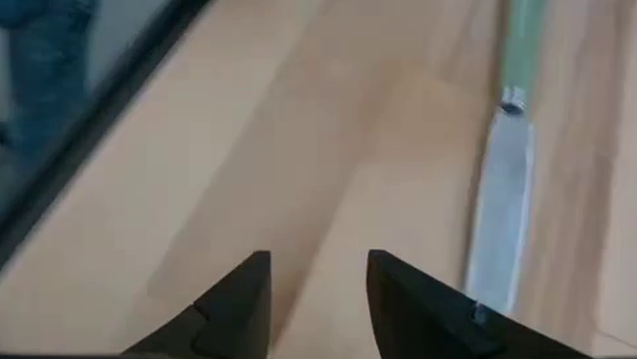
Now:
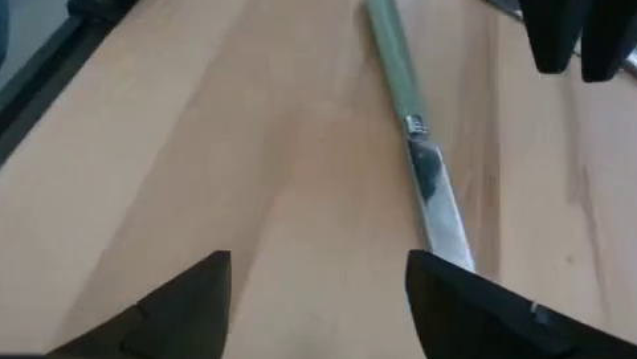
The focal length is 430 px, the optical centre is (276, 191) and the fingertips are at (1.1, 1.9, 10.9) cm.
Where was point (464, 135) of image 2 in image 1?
[574, 113]
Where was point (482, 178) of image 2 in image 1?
[592, 161]
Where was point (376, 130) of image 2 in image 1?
[471, 106]
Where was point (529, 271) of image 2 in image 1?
out of view
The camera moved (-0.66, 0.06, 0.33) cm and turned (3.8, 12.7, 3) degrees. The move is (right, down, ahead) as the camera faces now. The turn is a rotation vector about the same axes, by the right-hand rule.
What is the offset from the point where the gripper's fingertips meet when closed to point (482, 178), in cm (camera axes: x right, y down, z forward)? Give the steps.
In image 1: (592, 161)
Lens distortion: small, but the point shifts too little to triangulate reliably
Estimated depth ≈ 18.8 cm
Right of the camera = (x - centre x) × depth / focal length = (482 - 276) × 18.8 / 430 = 9.0 cm
Down from the camera = (y - centre y) × depth / focal length = (178 - 191) × 18.8 / 430 = -0.6 cm
Offset = (right, down, depth) - fingertips = (9.0, -0.6, 18.8) - (1.1, 1.9, 10.9) = (7.9, -2.5, 7.9) cm
Would closing now pinch that exact spot? no
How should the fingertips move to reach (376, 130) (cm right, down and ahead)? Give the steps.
In image 1: (471, 106)
Lens distortion: small
Without the rotation = (471, 106) rotated by (-3.8, -12.7, -3) degrees = (360, 133)
Shift in x = 360 - 376 = -16 px
Pixels from centre = 360 - 276 = 84 px
Depth = (focal length × move right - pixels from centre × move ahead) / shift = (430 × (-0.66) - 84 × 0.33) / (-16) = (-283.8 - 27.72) / (-16) = -311.52 / (-16) = 19.5 cm
Right of the camera = (x - centre x) × depth / focal length = (376 - 276) × 19.5 / 430 = 4.5 cm
Down from the camera = (y - centre y) × depth / focal length = (130 - 191) × 19.5 / 430 = -2.8 cm
Offset = (right, down, depth) - fingertips = (4.5, -2.8, 19.5) - (1.1, 1.9, 10.9) = (3.4, -4.7, 8.6) cm
Would closing now pinch that exact spot? no
